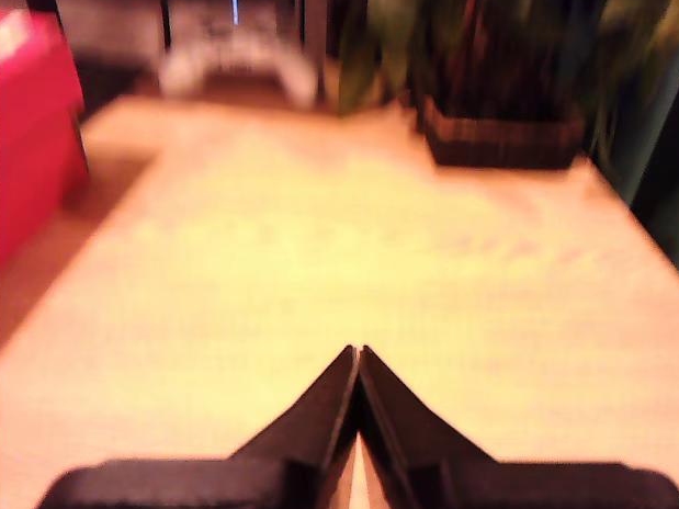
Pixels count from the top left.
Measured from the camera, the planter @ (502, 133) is 39.2 centimeters away.
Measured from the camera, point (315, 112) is 49.4 centimeters away.
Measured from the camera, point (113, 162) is 39.7 centimeters away.
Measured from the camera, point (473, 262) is 32.2 centimeters away.
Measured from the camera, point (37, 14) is 45.7 centimeters away.
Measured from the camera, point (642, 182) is 55.5 centimeters away.
